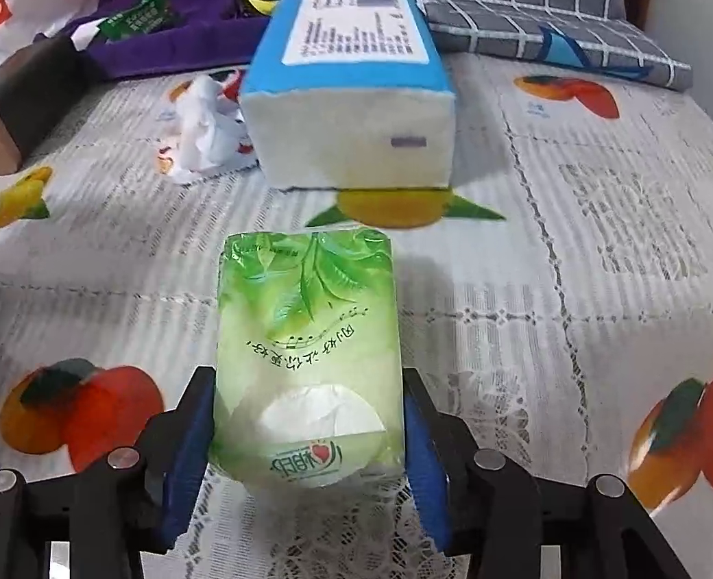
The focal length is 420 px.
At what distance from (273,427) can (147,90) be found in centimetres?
29.1

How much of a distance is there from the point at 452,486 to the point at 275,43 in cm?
19.5

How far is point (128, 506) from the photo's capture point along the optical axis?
62 millimetres

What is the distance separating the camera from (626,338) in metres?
0.144

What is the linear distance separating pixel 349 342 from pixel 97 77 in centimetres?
34.3

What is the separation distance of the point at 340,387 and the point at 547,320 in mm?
91

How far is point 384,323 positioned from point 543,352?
0.069 metres

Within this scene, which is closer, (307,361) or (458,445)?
(458,445)

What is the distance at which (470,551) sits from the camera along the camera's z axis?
0.218ft

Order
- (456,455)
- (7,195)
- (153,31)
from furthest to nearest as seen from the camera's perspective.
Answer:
(153,31), (7,195), (456,455)

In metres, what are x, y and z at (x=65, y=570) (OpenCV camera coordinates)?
(-0.095, 0.100, 0.095)

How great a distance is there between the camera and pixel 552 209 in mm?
185

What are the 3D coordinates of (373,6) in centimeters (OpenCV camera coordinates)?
(1.4, -15.8, 20.0)

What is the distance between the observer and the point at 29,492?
0.058 meters

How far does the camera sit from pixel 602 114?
0.236m

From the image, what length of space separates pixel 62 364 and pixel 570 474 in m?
0.196

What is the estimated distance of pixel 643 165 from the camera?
0.207 meters

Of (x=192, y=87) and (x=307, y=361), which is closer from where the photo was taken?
(x=307, y=361)

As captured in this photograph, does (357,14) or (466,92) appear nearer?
(357,14)

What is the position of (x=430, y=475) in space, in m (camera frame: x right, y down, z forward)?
(0.016, 0.039, 0.082)

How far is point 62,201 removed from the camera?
0.663 ft

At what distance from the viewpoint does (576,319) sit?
150mm

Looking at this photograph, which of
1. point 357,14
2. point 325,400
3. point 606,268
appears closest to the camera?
point 325,400
